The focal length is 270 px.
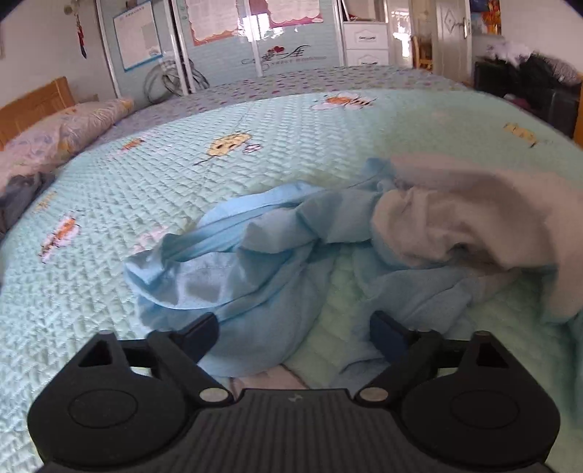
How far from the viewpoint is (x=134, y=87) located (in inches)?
71.90

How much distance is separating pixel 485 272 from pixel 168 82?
2.578 m

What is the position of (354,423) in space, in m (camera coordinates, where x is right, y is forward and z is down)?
(0.013, 0.050, 0.038)

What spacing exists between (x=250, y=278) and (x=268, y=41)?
2284 millimetres

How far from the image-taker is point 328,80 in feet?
2.765

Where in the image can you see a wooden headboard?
(32, 105)

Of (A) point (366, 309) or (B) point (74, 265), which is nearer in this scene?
(A) point (366, 309)

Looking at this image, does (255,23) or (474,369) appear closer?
(474,369)

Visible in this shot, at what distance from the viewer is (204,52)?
1735 mm

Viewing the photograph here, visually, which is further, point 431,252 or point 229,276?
point 229,276

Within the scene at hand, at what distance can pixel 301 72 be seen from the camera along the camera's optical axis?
1.120m

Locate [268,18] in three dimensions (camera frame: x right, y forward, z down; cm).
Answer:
(-20.6, 155.0, -182.7)

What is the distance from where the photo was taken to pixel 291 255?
0.612 ft

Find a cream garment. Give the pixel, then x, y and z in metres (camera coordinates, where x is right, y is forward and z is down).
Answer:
(473, 210), at (0.105, 0.135, -0.024)

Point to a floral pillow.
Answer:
[61,134]

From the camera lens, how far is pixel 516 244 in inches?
4.42

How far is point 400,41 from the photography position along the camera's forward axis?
7.461 ft

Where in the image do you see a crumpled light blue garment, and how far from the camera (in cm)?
(255,254), 17.9 cm

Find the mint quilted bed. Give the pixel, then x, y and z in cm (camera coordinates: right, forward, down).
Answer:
(218,171), at (-10.3, 34.9, -10.7)

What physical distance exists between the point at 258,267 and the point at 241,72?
2307 millimetres

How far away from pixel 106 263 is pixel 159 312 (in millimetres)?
126

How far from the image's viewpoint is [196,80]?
6.256ft
